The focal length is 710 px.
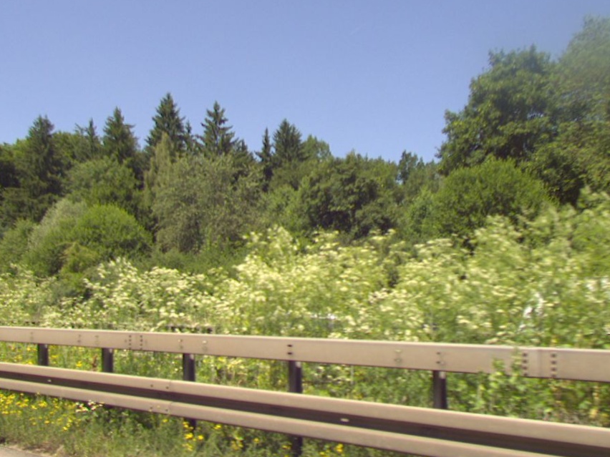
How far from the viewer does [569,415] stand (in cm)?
523

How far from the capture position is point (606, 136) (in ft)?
132

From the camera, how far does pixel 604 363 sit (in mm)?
4151

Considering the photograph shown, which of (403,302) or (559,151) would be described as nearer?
(403,302)

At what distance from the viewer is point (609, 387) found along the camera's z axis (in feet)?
15.8

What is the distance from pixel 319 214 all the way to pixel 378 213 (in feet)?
16.5

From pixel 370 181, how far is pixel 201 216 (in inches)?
681

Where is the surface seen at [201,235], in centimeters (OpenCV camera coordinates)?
(-907, 63, 6176)

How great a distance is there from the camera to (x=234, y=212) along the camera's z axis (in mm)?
61308

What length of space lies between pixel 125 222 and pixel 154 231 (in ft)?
18.4

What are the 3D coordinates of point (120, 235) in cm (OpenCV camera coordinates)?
(-1645, 60, 6292)

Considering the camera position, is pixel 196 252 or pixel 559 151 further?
pixel 196 252

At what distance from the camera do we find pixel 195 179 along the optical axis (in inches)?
2619

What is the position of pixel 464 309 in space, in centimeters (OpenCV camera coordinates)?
(123, 61, 559)

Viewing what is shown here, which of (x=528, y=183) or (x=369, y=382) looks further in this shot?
(x=528, y=183)

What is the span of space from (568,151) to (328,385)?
118 feet

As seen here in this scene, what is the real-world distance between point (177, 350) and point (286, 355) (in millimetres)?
1303

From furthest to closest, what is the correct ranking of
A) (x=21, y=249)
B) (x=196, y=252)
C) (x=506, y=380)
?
(x=21, y=249) > (x=196, y=252) > (x=506, y=380)

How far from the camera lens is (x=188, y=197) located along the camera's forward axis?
61519 millimetres

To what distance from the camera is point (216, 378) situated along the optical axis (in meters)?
8.30

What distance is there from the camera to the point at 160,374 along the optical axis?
784 centimetres

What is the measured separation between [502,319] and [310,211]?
48.6 meters

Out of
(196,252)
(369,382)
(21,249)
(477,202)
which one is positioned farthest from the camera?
(21,249)
